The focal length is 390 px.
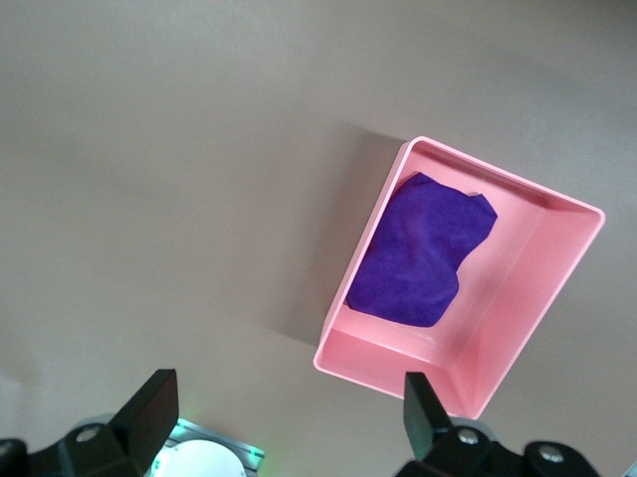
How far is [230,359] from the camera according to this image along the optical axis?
627 mm

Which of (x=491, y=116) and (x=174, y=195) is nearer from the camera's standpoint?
(x=491, y=116)

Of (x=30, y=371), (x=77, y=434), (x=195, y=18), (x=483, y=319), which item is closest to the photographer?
(x=77, y=434)

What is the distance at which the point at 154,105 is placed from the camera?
51.0cm

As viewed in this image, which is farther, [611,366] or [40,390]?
[40,390]

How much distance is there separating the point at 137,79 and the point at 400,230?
0.403 m

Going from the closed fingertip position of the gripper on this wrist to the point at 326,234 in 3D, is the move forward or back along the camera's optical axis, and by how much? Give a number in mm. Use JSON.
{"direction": "forward", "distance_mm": 391}

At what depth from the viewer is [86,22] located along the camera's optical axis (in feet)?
1.586

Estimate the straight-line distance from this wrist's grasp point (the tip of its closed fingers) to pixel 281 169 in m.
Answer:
0.399

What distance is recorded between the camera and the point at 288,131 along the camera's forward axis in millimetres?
513

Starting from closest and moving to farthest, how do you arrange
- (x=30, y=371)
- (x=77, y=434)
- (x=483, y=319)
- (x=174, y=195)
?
(x=77, y=434)
(x=174, y=195)
(x=483, y=319)
(x=30, y=371)

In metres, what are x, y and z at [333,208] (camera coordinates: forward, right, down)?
(0.543, 0.018, -0.045)

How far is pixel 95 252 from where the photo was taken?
1.903ft

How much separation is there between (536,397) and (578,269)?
226 millimetres

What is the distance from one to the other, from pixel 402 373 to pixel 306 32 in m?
0.487

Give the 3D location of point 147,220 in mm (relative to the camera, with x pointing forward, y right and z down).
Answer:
(560, -253, -29)

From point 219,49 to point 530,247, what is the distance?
0.496 metres

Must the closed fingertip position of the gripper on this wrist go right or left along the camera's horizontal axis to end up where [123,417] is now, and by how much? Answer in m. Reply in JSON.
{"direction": "left", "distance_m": 0.049}

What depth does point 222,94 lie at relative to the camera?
19.78 inches

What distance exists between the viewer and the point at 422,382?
13.7 centimetres

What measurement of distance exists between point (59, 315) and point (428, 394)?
0.674 m

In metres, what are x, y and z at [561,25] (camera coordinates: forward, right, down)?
(0.460, 0.291, -0.260)

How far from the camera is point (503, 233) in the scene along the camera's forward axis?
54.3cm

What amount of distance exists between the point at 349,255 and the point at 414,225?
10.4 cm

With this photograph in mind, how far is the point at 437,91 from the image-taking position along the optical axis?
49.0 centimetres

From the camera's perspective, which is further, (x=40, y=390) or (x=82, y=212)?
(x=40, y=390)

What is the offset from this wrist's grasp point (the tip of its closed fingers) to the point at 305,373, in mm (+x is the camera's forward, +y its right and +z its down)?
(465, -15, 158)
